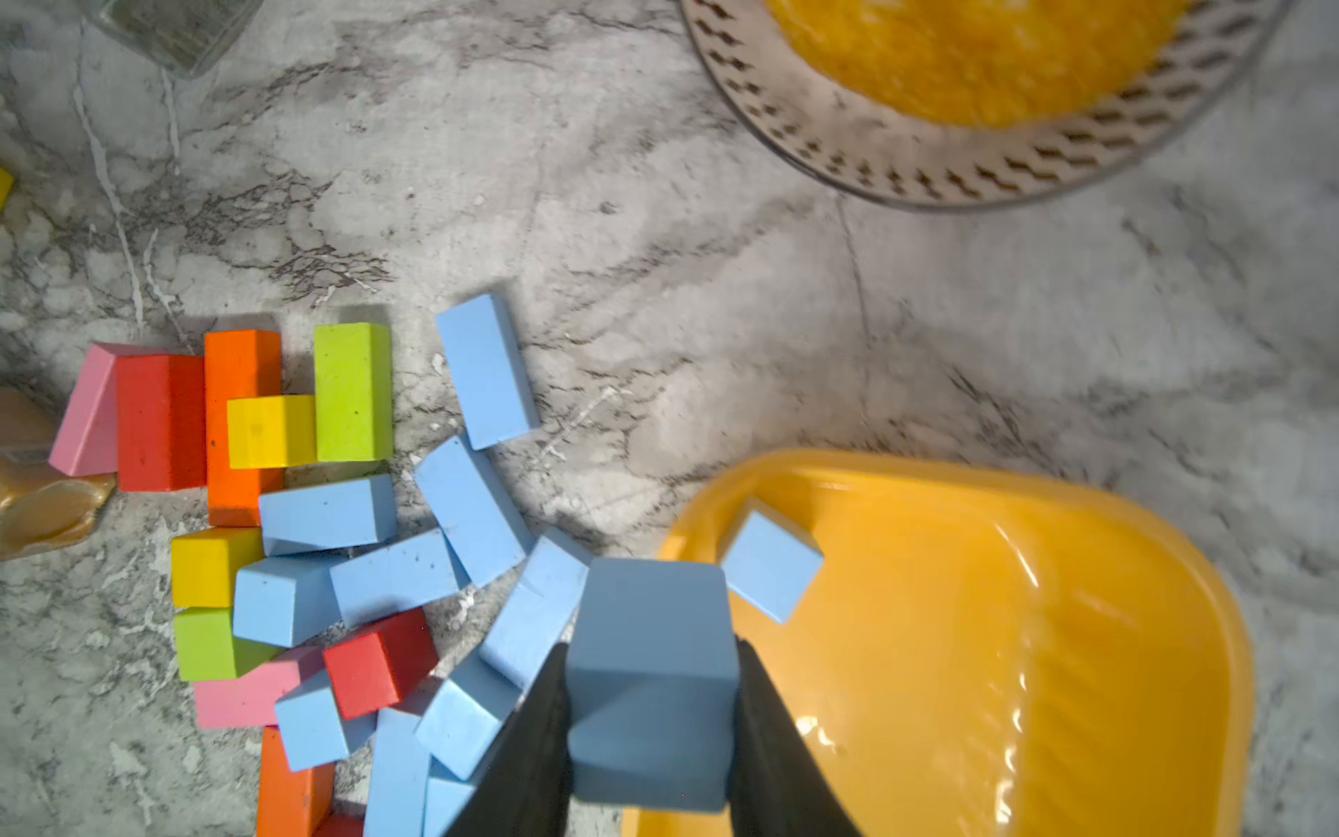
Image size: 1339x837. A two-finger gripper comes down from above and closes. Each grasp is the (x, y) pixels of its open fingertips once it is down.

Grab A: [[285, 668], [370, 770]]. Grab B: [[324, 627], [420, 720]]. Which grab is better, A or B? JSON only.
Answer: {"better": "A", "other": "blocked"}

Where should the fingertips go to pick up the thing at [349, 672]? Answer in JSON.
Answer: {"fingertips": [[343, 612], [366, 761]]}

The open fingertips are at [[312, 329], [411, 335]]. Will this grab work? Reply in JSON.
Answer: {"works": true}

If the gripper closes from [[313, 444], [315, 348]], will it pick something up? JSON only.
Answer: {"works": false, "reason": "finger_hits_object"}

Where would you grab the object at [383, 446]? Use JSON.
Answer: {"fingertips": [[311, 306], [317, 486]]}

